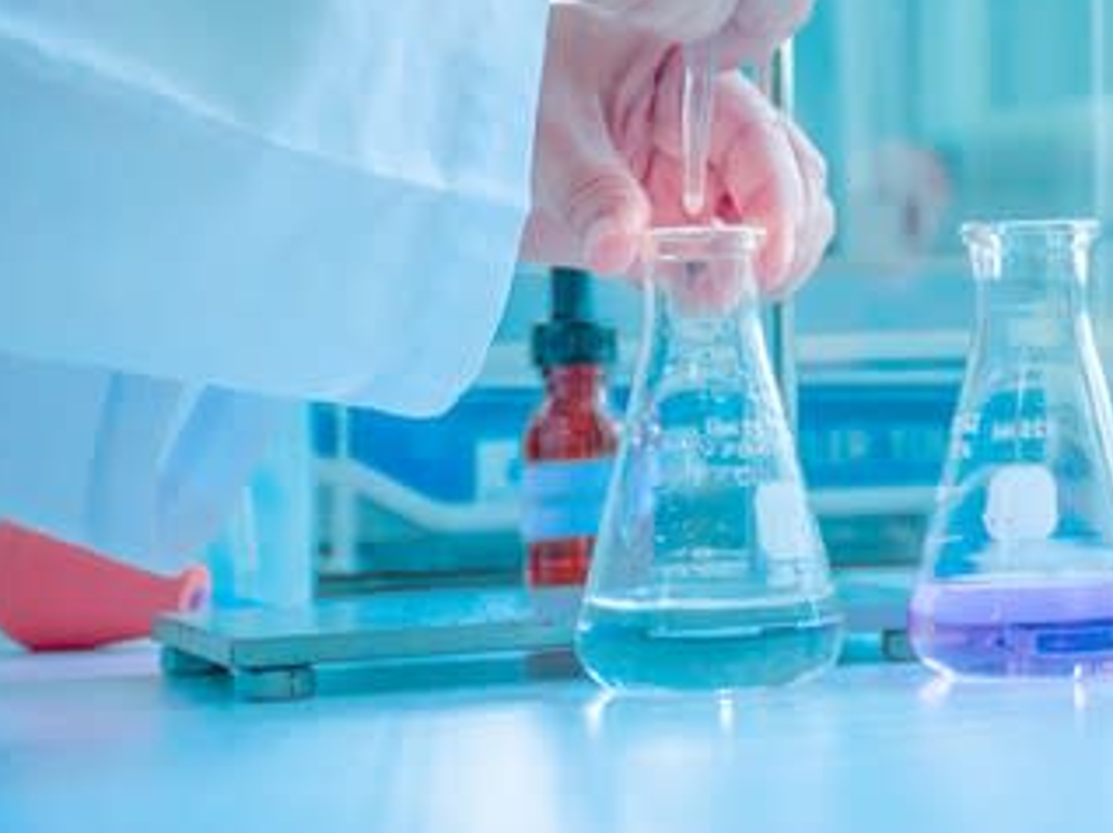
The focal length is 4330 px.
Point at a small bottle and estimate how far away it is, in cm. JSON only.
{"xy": [568, 439], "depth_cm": 142.1}
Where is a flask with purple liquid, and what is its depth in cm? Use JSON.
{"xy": [1034, 481], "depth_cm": 126.4}
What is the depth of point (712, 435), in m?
1.239
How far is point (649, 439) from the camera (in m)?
1.240
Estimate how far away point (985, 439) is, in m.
1.270
